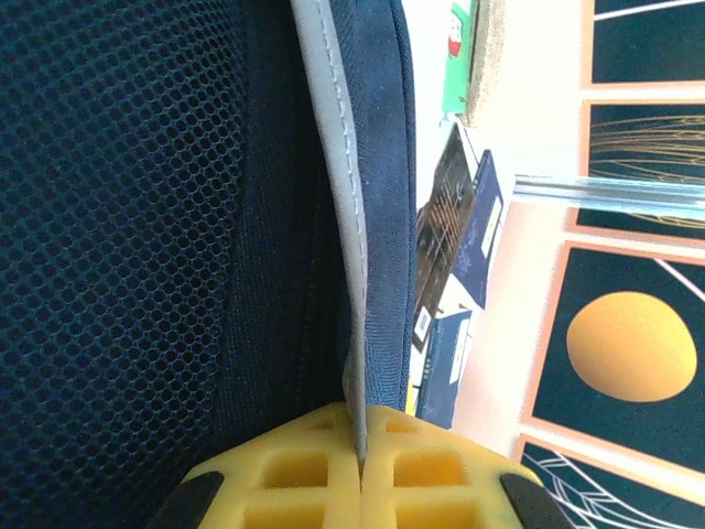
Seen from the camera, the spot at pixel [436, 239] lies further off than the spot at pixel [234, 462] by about 15 inches.
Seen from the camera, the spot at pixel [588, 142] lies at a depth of 26 inches.
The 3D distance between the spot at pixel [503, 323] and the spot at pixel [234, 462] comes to 31 inches.
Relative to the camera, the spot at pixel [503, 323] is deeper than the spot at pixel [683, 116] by 9 inches.
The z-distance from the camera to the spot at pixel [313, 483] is 3 inches.
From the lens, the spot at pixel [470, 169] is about 22 inches away.
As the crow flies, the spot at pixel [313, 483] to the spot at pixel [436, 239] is 16 inches.
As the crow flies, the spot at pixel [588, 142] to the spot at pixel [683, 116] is 5 inches.
